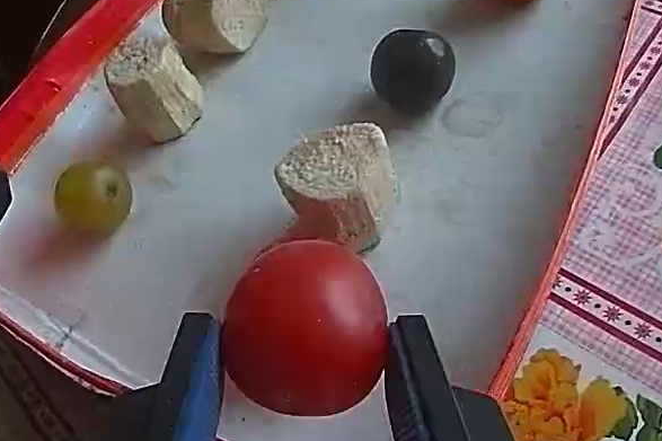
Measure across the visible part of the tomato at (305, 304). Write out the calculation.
Physical size ~ 3.2 cm
Endpoints: (305, 240), (305, 415)
Size in pixels = 415 - 240 = 175 px
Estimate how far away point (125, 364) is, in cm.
19.3
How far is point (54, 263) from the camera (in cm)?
22.8
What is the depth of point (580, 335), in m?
0.161
